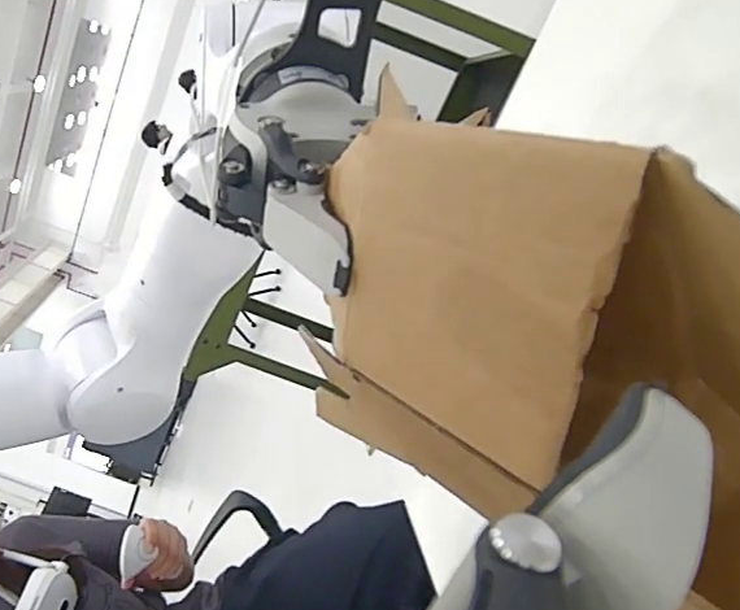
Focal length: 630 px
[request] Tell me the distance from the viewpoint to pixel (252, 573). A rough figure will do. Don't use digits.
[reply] Eighty-seven centimetres
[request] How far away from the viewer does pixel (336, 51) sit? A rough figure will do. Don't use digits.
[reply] Thirty-one centimetres
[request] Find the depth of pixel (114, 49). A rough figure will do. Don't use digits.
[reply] Six hundred eleven centimetres
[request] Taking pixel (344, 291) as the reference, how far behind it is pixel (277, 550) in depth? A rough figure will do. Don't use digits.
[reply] Sixty-six centimetres
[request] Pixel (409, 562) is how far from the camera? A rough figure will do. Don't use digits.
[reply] Seventy-four centimetres
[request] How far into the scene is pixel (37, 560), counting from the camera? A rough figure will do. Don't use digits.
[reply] Eighty-three centimetres
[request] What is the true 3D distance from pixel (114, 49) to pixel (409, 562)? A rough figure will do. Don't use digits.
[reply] Six hundred sixty-eight centimetres
